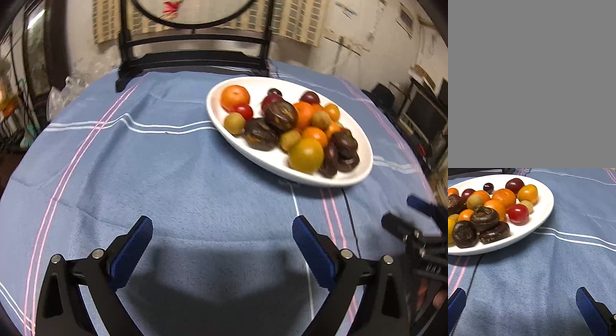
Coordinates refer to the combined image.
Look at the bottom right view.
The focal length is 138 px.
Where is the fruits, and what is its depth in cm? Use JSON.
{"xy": [480, 209], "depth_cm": 16.2}
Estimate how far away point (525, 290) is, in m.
0.148
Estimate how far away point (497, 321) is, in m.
0.124
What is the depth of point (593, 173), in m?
0.407
